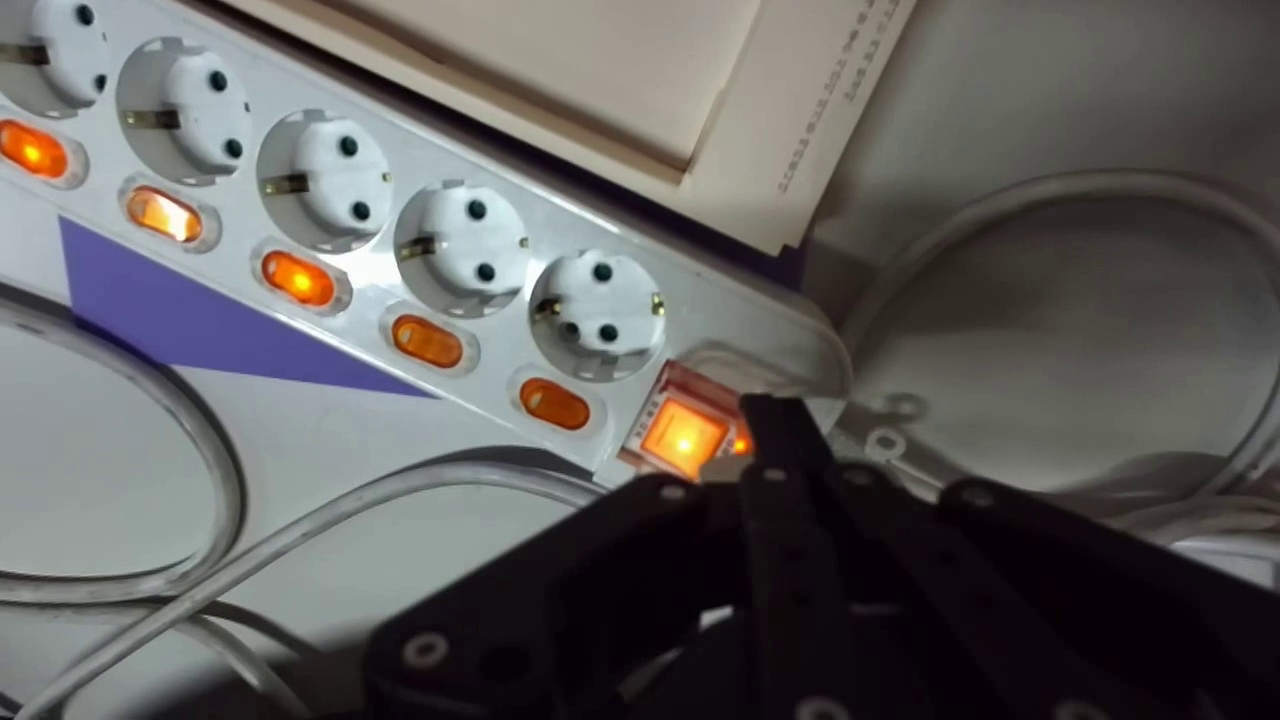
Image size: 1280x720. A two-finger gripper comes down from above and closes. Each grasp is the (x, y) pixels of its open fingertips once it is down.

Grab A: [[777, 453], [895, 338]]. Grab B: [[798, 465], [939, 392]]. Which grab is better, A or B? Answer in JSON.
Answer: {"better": "B", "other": "slips"}

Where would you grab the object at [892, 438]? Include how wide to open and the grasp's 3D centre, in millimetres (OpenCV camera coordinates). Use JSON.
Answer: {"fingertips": [[827, 493], [916, 362]], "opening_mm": 55, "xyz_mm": [77, 23, 250]}

